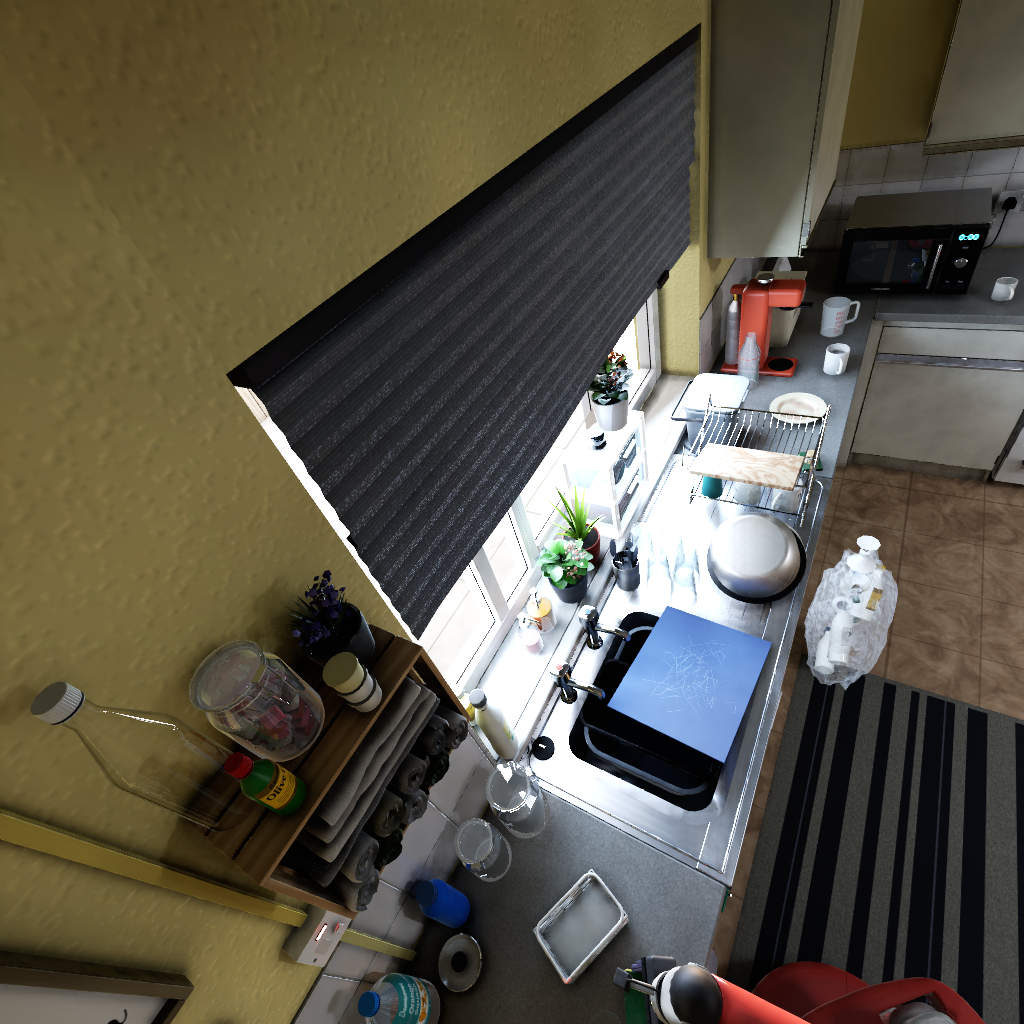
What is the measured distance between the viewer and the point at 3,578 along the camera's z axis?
442 millimetres

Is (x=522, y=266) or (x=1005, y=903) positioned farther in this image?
(x=1005, y=903)

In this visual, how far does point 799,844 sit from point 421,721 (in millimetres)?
1806

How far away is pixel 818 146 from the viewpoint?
5.193ft

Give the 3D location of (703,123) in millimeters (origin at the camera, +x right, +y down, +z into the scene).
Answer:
(580, -1178, 1632)

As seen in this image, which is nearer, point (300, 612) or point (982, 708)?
point (300, 612)

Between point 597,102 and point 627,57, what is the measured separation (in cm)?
16.8

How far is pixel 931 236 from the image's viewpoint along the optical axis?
7.096ft

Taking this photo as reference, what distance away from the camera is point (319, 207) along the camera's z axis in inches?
24.12

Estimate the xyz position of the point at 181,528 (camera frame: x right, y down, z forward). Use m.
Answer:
(-0.342, 0.017, 0.557)

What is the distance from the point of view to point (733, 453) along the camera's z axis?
1.63 m

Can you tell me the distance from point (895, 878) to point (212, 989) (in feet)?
6.56

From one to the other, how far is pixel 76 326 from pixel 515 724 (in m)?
1.23

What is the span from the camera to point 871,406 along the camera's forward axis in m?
2.65

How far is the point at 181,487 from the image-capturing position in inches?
21.57

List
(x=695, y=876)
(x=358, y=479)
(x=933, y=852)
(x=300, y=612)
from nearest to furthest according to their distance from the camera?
(x=300, y=612) → (x=358, y=479) → (x=695, y=876) → (x=933, y=852)

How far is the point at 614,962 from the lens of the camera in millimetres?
1063

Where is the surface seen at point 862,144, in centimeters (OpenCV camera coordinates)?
(158.6, -166.3, 243.6)

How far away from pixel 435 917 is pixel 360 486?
89.0cm

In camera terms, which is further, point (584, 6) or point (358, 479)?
point (584, 6)

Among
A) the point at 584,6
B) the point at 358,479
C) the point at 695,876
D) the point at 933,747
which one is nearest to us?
the point at 358,479

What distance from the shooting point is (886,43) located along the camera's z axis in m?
2.18

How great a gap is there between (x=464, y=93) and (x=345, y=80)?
22.8 cm
